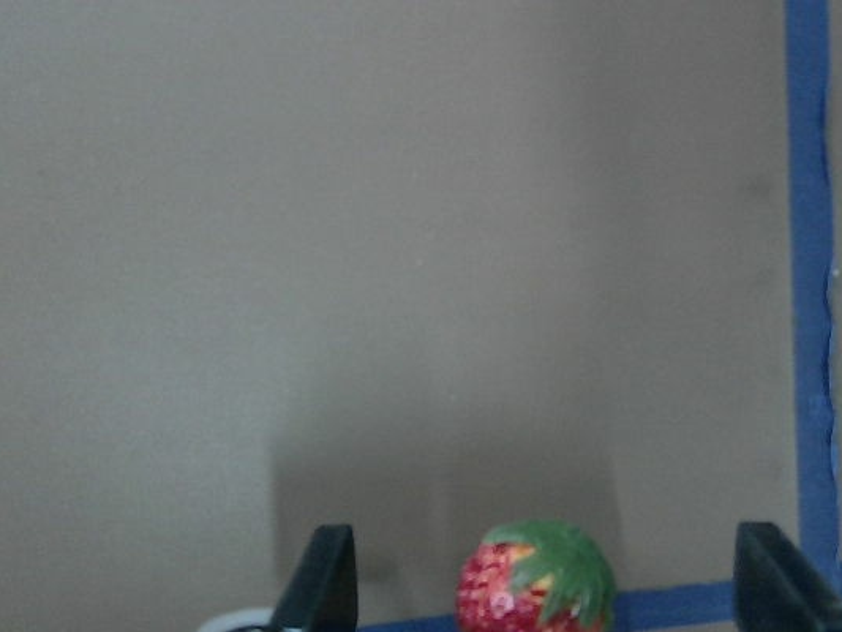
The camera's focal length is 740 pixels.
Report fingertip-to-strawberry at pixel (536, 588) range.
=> 2.2 cm.
